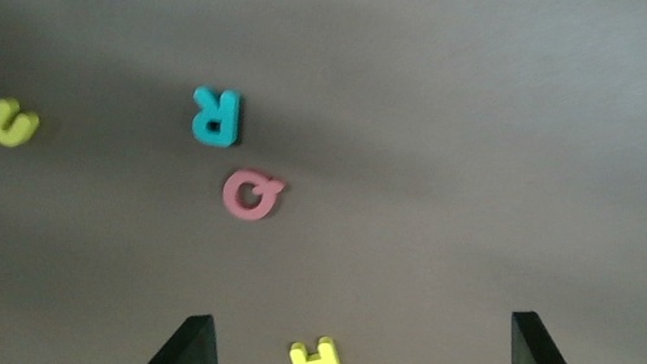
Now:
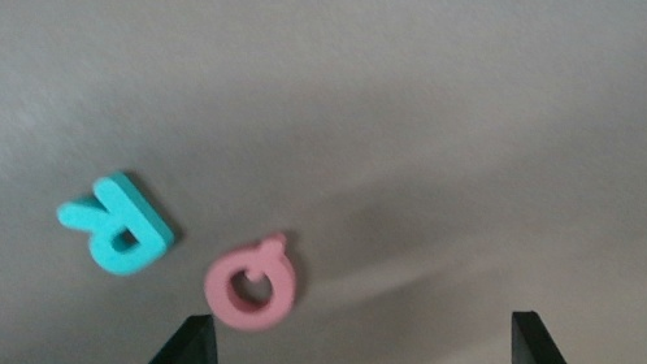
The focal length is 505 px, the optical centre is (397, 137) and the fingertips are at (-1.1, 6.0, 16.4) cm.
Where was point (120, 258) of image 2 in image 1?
[204, 132]
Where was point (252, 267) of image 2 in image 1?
[259, 187]
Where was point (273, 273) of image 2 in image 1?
[266, 197]
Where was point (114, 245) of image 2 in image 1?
[207, 124]
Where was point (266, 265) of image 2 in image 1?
[266, 191]
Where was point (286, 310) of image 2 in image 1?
[257, 218]
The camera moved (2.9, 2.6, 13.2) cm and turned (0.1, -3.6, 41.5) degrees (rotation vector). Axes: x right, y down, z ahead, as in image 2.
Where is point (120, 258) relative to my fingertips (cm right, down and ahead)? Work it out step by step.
Same point in image 1: (204, 132)
Lens distortion: small
Without the rotation = (204, 132) rotated by (-0.1, 3.6, -41.5) degrees = (281, 249)
Parallax in x = 281 - 120 = 161 px
Pixels from centre = 281 - 397 = -116 px
Depth = (focal length × move right - pixels from centre × move ahead) / parallax = (505 × 2.9 - (-116) × 13.2) / 161 = (1464.5 - (-1531.2)) / 161 = 2995.7 / 161 = 18.6 cm
Right of the camera ≈ -10.4 cm
Down from the camera ≈ 4.5 cm
From the fingertips = (right, down, depth) - fingertips = (-10.4, 4.5, 18.6) - (-1.1, 6.0, 16.4) = (-9.3, -1.5, 2.2) cm
Would the fingertips close on that exact spot? no
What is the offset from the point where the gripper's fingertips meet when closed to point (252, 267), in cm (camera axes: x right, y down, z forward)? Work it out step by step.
Same point in image 1: (259, 187)
Lens distortion: small
Without the rotation = (259, 187) rotated by (-0.1, 3.6, -41.5) degrees = (357, 254)
Parallax in x = 357 - 252 = 105 px
Pixels from centre = 357 - 397 = -40 px
Depth = (focal length × move right - pixels from centre × move ahead) / parallax = (505 × 2.9 - (-40) × 13.2) / 105 = (1464.5 - (-528)) / 105 = 1992.5 / 105 = 19.0 cm
Right of the camera = (x - centre x) × depth / focal length = (252 - 397) × 19.0 / 505 = -5.5 cm
Down from the camera = (y - centre y) × depth / focal length = (267 - 137) × 19.0 / 505 = 4.9 cm
From the fingertips = (right, down, depth) - fingertips = (-5.5, 4.9, 19.0) - (-1.1, 6.0, 16.4) = (-4.4, -1.1, 2.6) cm
Would the fingertips close on that exact spot? no
